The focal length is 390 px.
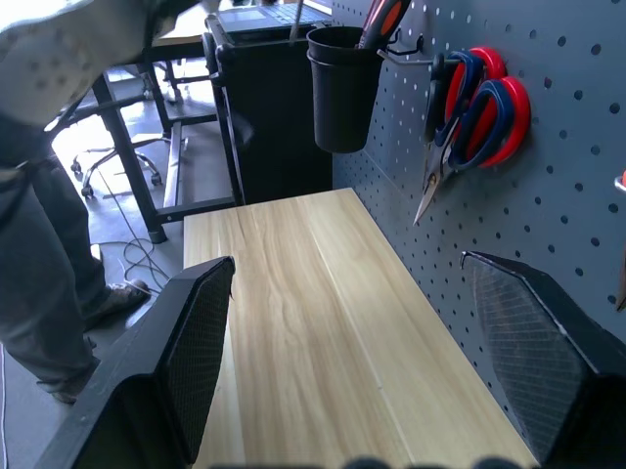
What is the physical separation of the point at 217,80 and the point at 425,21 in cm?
48.3

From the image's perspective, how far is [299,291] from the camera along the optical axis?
0.49m

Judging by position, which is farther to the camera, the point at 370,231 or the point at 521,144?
the point at 370,231

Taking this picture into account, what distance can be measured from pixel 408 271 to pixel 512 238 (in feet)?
0.71

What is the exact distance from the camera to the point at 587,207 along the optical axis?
22.2 centimetres

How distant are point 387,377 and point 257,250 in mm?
258

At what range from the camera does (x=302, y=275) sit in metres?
0.51

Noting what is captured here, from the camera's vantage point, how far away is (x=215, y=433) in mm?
354

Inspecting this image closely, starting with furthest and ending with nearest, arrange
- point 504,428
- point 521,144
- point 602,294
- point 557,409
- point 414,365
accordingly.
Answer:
1. point 414,365
2. point 504,428
3. point 521,144
4. point 602,294
5. point 557,409

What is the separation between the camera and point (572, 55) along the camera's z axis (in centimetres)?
21.3

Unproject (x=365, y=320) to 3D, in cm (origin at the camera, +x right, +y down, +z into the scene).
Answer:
(6.2, 9.9, 44.4)

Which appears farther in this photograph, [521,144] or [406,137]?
[406,137]

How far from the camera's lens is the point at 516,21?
0.24m

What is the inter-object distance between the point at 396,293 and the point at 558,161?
10.56 inches

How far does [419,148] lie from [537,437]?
1.174ft

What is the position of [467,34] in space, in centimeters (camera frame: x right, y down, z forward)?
(11.9, -15.3, 29.3)

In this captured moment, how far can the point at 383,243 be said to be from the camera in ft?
1.80

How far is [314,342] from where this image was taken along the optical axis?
425mm

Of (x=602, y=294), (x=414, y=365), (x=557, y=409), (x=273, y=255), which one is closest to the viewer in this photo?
(x=557, y=409)

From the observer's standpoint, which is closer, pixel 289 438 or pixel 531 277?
pixel 531 277

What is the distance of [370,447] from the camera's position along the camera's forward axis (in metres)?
0.34

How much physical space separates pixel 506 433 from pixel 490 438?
0.01 m

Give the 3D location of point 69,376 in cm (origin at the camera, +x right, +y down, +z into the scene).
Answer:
(-64.0, 37.7, 101.1)
